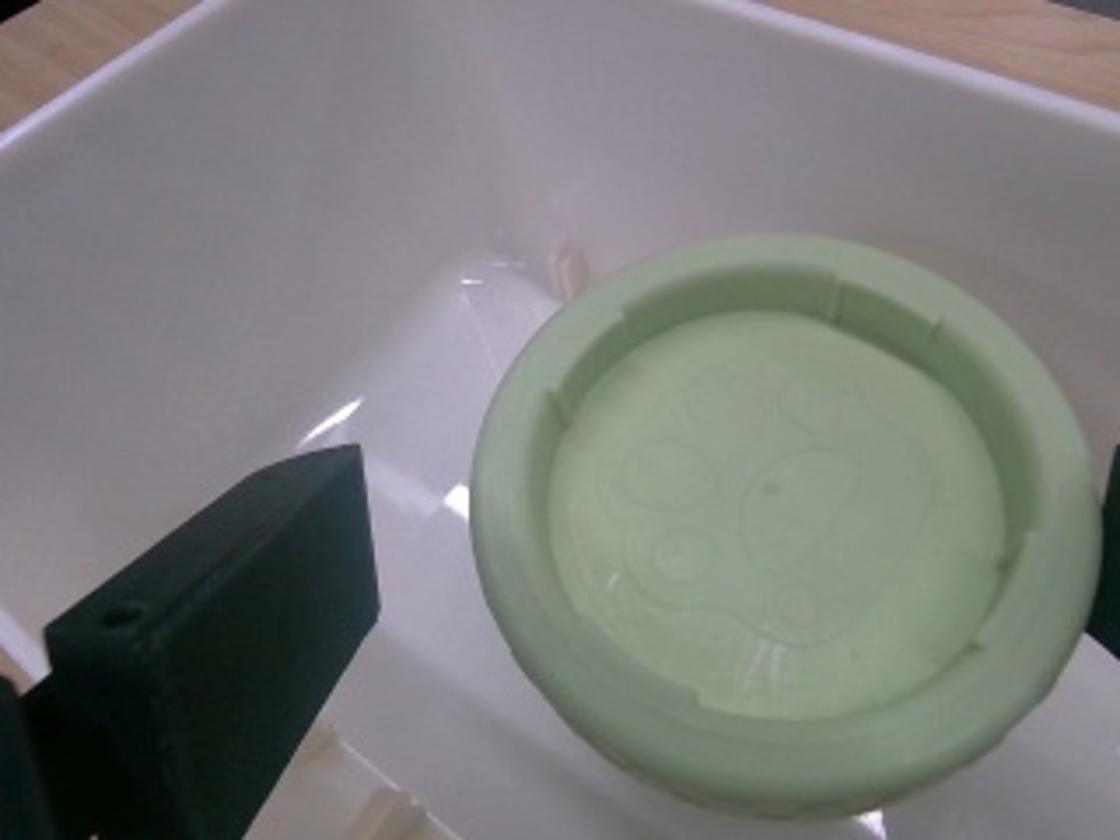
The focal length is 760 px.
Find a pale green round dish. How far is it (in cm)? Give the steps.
Position in the image: (789, 502)
Opposite edges: (516, 656), (1055, 387)
Apparent span = √((1055 - 516)² + (656 - 387)²) = 602 px
Real span ≈ 7.7 cm
Depth = focal length × real span / apparent span = 760 × 7.7 / 602 = 9.7 cm
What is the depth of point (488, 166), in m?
0.19
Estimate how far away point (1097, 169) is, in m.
0.11
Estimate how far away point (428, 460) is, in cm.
18.8
